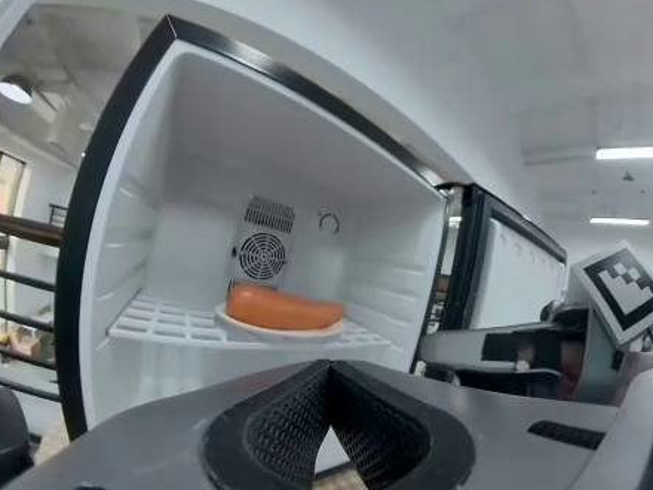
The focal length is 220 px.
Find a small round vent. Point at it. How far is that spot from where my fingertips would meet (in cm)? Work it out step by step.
Where the fingertips would meet: pixel (339, 354), depth ≈ 11.0 cm
Small round vent: pixel (261, 251), depth ≈ 37.3 cm
Ahead = object depth - fingertip depth = 37.3 - 11.0 = 26.3 cm
Right of the fingertips ≈ -11.4 cm
Down from the fingertips ≈ -5.2 cm
Straight-line distance = √(ahead² + right² + down²) = √(26.3² + (-11.4)² + (-5.2)²) = 29.1 cm
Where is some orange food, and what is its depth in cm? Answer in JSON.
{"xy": [257, 306], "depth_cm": 23.6}
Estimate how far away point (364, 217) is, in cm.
43.8
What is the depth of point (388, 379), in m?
0.09
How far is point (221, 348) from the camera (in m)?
0.19
